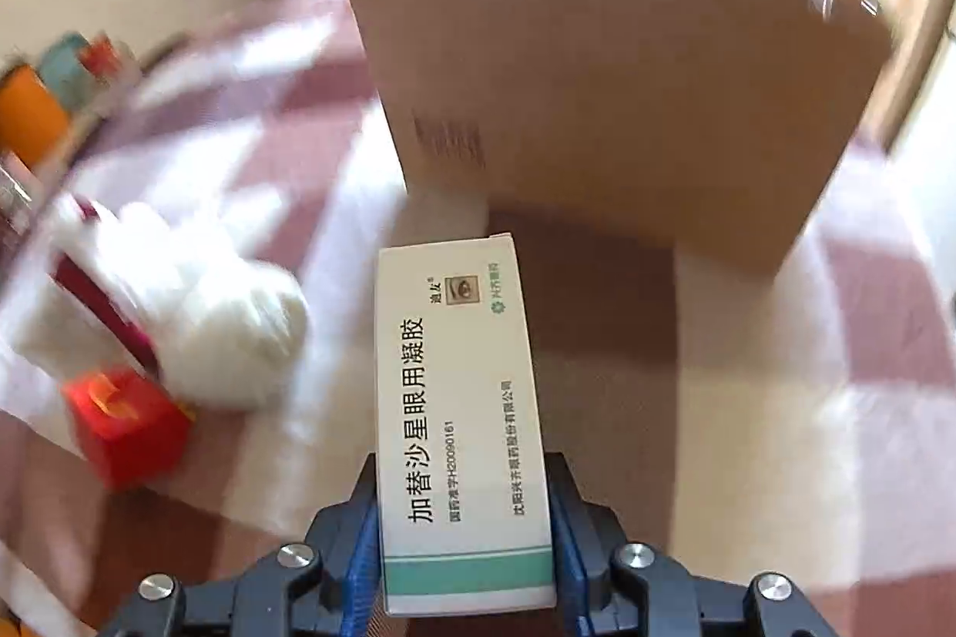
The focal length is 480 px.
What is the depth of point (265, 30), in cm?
48.1
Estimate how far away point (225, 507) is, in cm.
20.8
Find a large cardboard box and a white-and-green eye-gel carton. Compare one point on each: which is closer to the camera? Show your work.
Large cardboard box: at (633, 63), depth ≈ 16.1 cm
White-and-green eye-gel carton: at (462, 474), depth ≈ 9.7 cm
Comparison: 9.7 < 16.1
Answer: white-and-green eye-gel carton
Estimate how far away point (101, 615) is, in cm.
18.1
